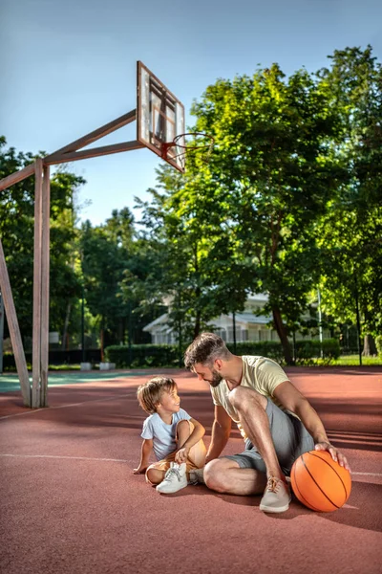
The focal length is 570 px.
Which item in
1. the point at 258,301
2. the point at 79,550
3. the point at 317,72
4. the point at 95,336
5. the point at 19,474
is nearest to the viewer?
the point at 79,550

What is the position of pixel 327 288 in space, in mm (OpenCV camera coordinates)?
(5446, 57, 22703)

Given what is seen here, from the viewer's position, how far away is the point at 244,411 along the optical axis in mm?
3457

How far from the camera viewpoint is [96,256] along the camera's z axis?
145 feet

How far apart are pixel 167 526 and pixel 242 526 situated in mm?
417

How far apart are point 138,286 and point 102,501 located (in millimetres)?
23231

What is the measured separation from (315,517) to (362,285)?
19081mm

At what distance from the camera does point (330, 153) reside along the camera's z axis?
22.1 meters

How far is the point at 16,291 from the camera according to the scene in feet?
93.3

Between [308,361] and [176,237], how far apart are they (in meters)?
8.14

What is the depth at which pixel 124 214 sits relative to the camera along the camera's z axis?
56406 mm

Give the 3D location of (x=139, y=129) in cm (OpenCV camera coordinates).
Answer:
(-84, -259, 936)

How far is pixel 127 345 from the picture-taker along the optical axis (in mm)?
29875

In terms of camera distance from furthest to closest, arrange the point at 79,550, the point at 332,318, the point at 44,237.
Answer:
the point at 332,318, the point at 44,237, the point at 79,550

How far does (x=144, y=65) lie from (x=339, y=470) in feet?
28.0

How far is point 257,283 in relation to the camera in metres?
20.0

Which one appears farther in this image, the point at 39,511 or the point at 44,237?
the point at 44,237

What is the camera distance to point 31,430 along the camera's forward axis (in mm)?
7289

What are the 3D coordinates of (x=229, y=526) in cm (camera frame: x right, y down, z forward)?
(21, 132, 313)

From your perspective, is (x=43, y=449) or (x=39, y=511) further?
(x=43, y=449)

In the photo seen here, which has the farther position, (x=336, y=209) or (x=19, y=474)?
(x=336, y=209)

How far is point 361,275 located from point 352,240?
3039 mm

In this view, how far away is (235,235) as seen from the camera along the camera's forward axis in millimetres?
20859
